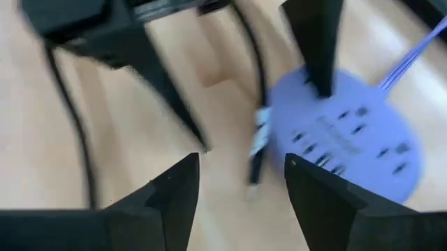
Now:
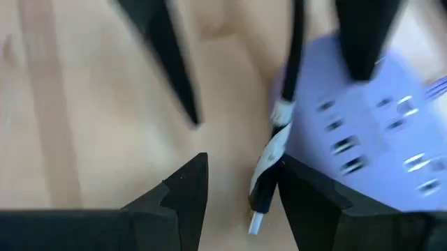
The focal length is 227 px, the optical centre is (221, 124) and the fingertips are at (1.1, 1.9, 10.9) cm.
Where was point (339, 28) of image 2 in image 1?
[305, 63]
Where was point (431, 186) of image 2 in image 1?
[401, 168]
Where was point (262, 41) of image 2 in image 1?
[250, 82]
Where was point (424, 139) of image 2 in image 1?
[384, 133]
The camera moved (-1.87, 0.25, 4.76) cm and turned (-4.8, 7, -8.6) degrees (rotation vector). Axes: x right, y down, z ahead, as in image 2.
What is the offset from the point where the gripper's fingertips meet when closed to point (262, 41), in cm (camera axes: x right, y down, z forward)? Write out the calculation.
Match in image 1: (250, 82)
Lens distortion: small
With the camera's turn undone = (250, 82) rotated by (4.8, -7, 8.6) degrees = (230, 65)
Parallax in x = 230 - 262 = -32 px
Pixels from centre = 230 - 221 = 9 px
Depth = (focal length × move right - pixels from centre × move ahead) / parallax = (227 × (-1.87) - 9 × 4.76) / (-32) = (-424.49 - 42.84) / (-32) = -467.33 / (-32) = 14.6 cm
Right of the camera = (x - centre x) × depth / focal length = (262 - 221) × 14.6 / 227 = 2.6 cm
Down from the camera = (y - centre y) × depth / focal length = (41 - 124) × 14.6 / 227 = -5.3 cm
Offset = (right, down, depth) - fingertips = (2.6, -5.3, 14.6) - (1.1, 1.9, 10.9) = (1.5, -7.2, 3.7) cm
Between the fingers? no
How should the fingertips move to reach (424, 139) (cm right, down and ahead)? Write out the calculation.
Match in image 1: (384, 133)
Lens distortion: small
With the camera's turn undone = (384, 133) rotated by (4.8, -7, 8.6) degrees = (343, 134)
Parallax in x = 343 - 424 = -81 px
Pixels from centre = 343 - 221 = 122 px
Depth = (focal length × move right - pixels from centre × move ahead) / parallax = (227 × (-1.87) - 122 × 4.76) / (-81) = (-424.49 - 580.72) / (-81) = -1005.21 / (-81) = 12.4 cm
Right of the camera ≈ 11.3 cm
Down from the camera ≈ 0.8 cm
Offset = (right, down, depth) - fingertips = (11.3, 0.8, 12.4) - (1.1, 1.9, 10.9) = (10.2, -1.1, 1.5) cm
Between the fingers? no
